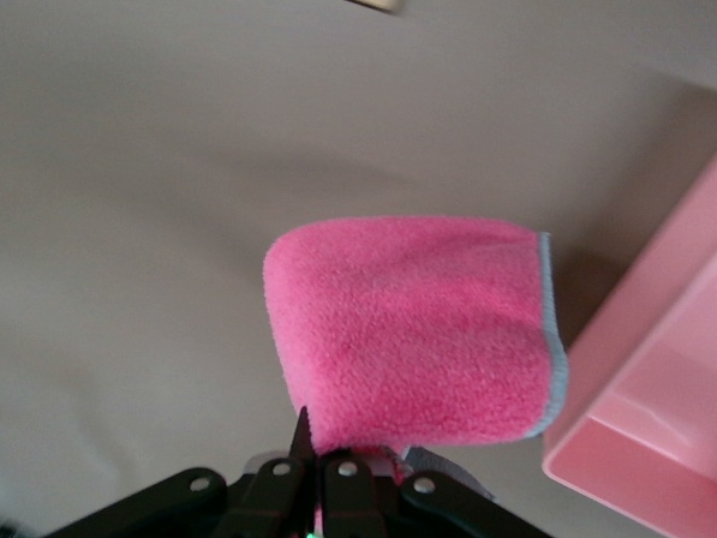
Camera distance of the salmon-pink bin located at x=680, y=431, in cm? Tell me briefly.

It's 44.0 cm away.

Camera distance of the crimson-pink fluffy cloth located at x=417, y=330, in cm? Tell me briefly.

It's 14.9 cm away.

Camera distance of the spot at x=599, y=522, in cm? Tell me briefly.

It's 50.1 cm away.

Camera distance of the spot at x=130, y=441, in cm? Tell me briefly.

It's 61.7 cm away.

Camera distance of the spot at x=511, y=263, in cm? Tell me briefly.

It's 16.9 cm away.

